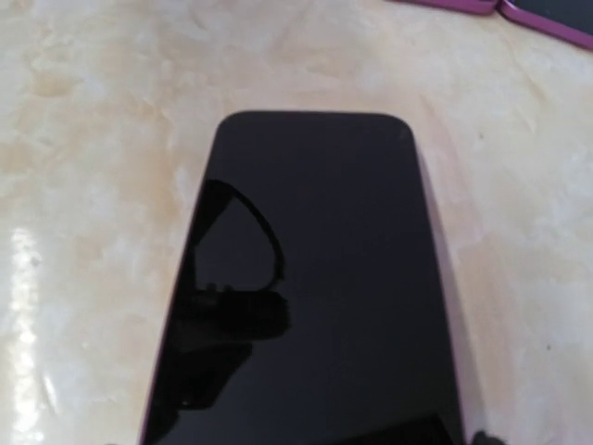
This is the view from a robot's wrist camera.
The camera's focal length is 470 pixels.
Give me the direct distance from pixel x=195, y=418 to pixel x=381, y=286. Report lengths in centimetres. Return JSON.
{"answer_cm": 5.7}
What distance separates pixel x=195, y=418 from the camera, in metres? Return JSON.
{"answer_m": 0.098}
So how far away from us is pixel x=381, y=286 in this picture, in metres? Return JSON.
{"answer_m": 0.122}
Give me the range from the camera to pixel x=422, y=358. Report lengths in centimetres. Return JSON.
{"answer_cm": 10.7}
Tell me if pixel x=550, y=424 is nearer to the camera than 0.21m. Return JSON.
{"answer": true}
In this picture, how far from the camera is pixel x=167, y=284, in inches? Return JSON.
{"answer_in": 5.9}
